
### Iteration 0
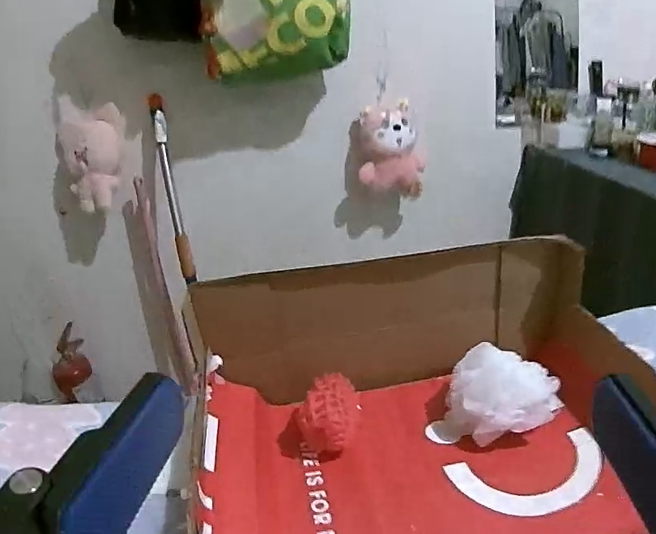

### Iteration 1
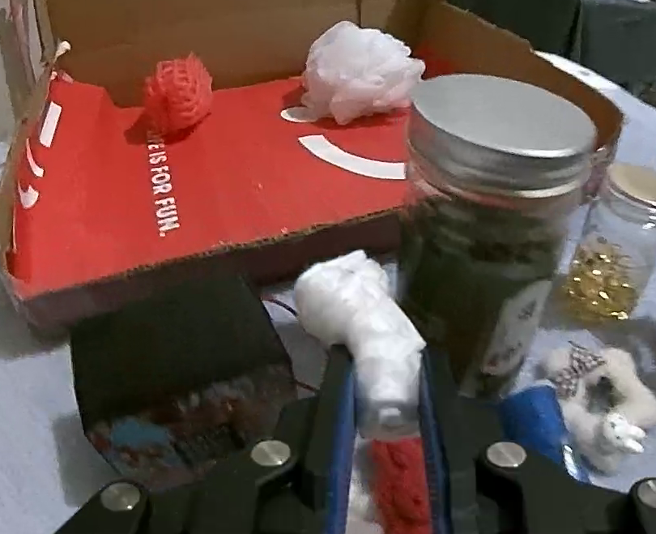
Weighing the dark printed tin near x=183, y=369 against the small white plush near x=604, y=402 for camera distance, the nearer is the dark printed tin.
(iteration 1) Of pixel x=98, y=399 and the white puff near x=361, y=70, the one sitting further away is the white puff near x=361, y=70.
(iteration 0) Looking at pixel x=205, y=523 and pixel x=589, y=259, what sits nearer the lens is pixel x=205, y=523.
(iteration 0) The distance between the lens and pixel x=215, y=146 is 1.210 m.
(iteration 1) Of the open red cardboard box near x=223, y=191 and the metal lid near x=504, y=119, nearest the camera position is the metal lid.
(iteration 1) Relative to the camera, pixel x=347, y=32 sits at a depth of 0.360 m.
